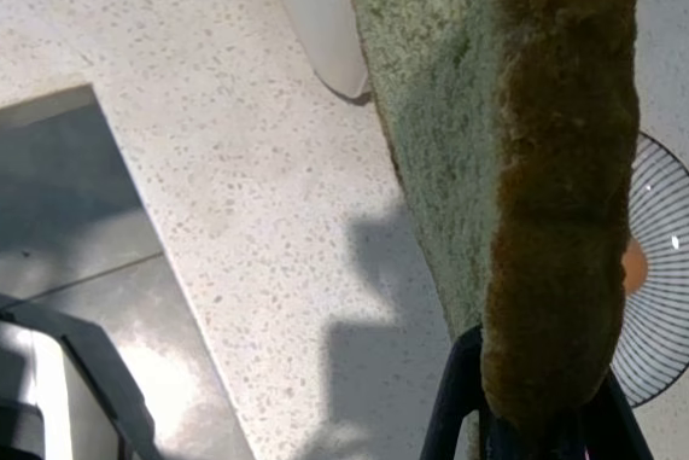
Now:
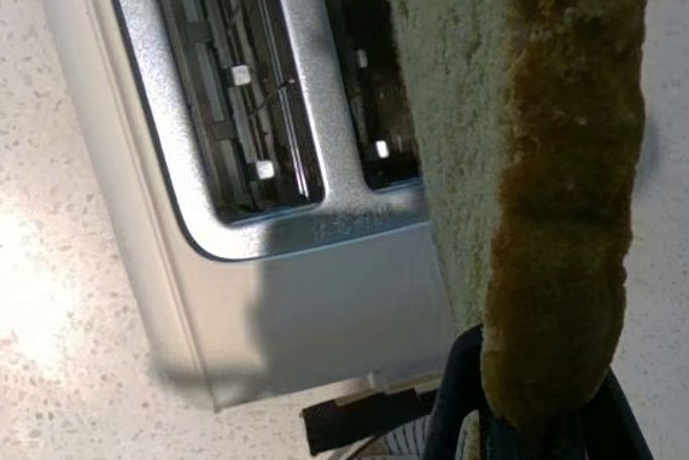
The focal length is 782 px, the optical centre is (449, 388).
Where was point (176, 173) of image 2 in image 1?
out of view
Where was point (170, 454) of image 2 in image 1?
[332, 220]
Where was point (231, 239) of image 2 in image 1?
out of view
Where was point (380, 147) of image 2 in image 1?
out of view
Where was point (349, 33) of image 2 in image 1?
out of view
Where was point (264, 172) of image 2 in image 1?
out of view
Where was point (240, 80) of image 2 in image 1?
out of view
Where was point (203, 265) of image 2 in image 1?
out of view
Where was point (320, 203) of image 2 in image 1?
out of view
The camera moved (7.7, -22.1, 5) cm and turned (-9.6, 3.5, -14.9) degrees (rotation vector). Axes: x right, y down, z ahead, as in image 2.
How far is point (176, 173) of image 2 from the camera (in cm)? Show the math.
Match in image 1: out of view, so can't triangulate
Depth by eye ≈ 19.8 cm
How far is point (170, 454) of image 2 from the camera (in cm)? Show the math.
Match in image 1: (332, 220)
Lens distortion: small
Without the rotation = (332, 220) rotated by (9.6, -3.5, 14.9) degrees = (343, 42)
Parallax in y = 42 - 454 = -412 px
Pixels from centre = 42 - 388 = -346 px
Depth = (focal length * move down - pixels from centre * move ahead) / parallax = (782 * (-22.1) - (-346) * 5) / (-412) = (-17282.2 - (-1730)) / (-412) = -15552.2 / (-412) = 37.7 cm
